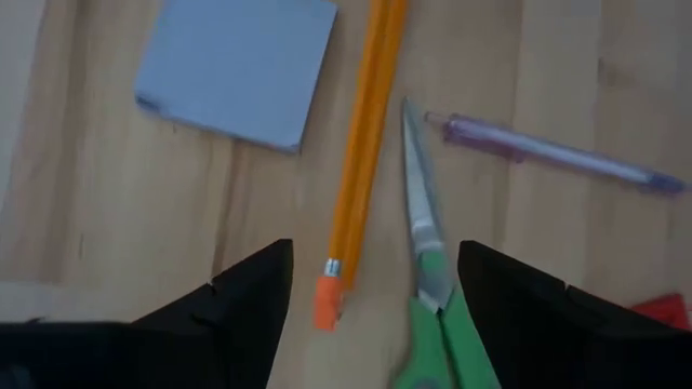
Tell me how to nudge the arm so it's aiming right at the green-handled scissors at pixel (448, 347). Right by 38 millimetres and down by 69 millimetres
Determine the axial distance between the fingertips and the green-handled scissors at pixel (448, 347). 36 millimetres
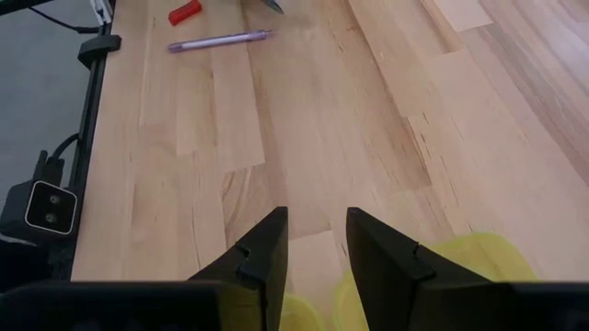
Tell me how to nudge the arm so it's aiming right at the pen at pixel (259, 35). Left by 53 millimetres and up by 81 millimetres
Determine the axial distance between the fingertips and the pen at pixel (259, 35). 310 millimetres
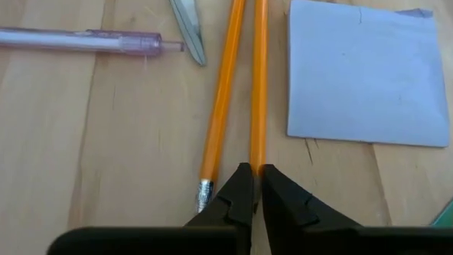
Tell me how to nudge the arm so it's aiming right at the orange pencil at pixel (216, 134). Left by 19 millimetres and up by 14 millimetres
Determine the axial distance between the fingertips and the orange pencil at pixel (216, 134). 12 millimetres
